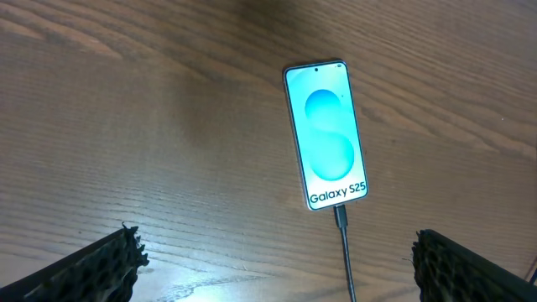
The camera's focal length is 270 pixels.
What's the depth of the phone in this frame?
10.8 in

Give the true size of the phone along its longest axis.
5.7 in

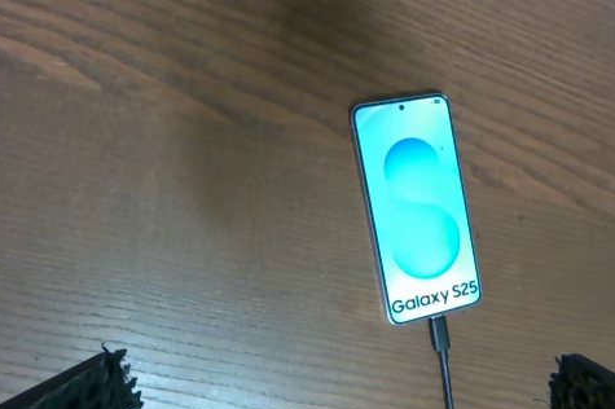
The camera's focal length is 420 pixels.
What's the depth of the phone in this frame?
10.8 in

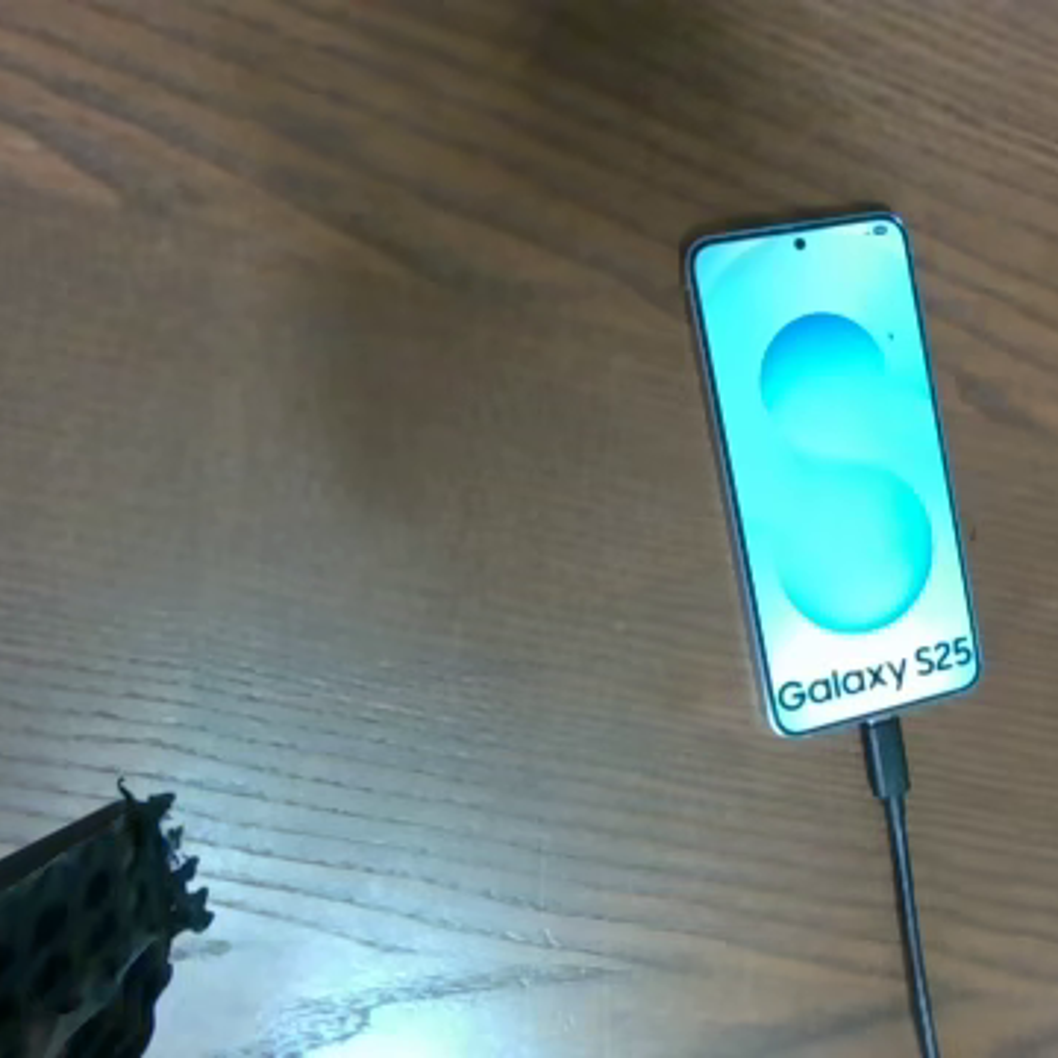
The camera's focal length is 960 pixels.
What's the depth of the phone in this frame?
10.8 in

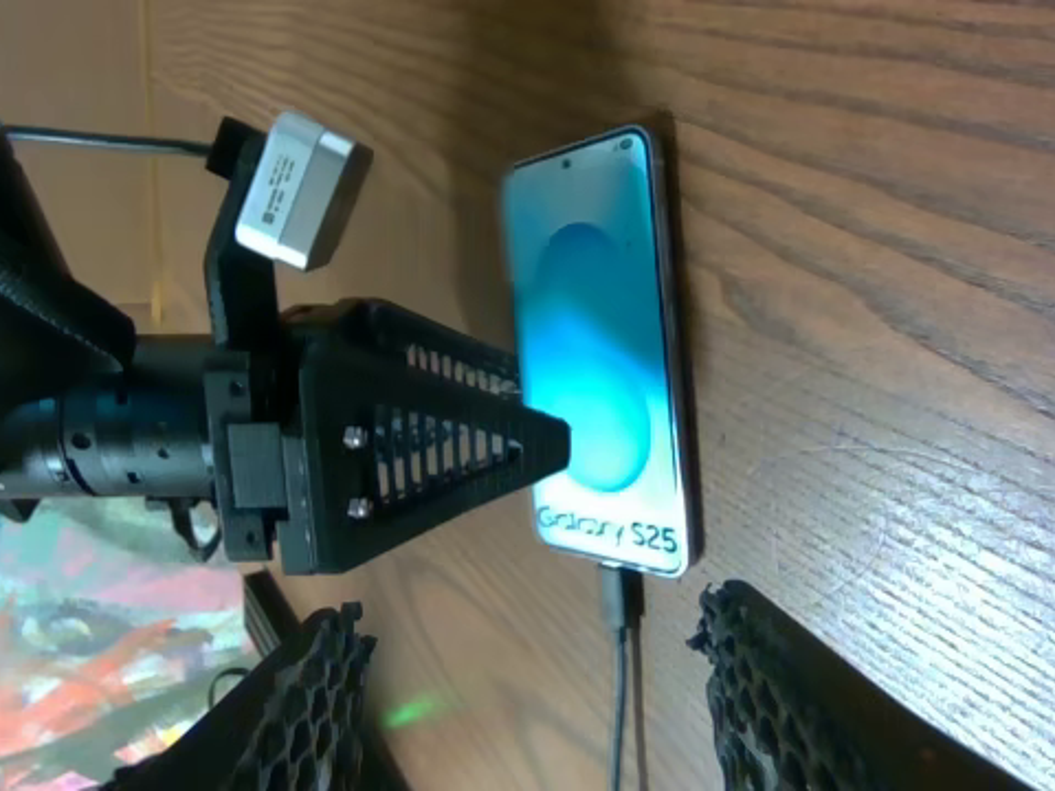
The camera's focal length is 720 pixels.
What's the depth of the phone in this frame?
9.4 in

